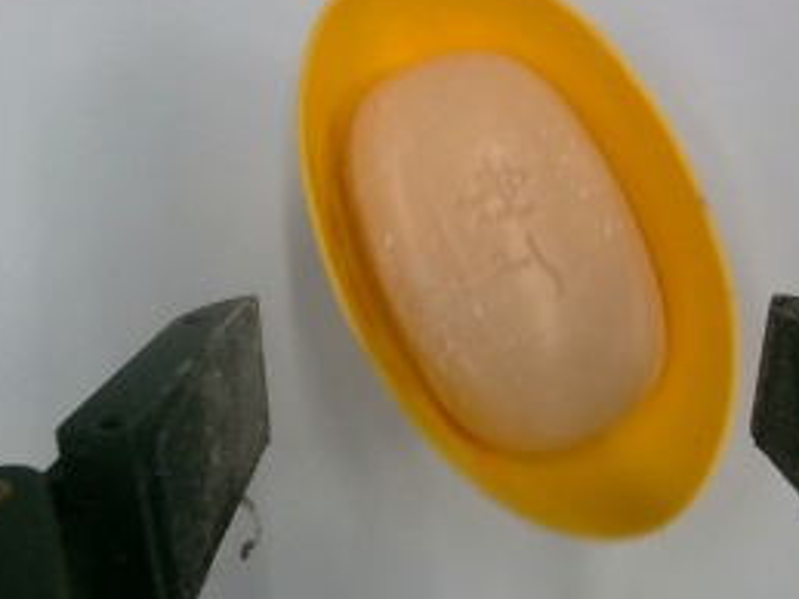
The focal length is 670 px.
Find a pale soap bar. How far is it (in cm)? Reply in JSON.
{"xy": [504, 251], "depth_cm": 15.9}
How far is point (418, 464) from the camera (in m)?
0.179
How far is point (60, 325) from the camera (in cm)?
18.1
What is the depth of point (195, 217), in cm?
18.6
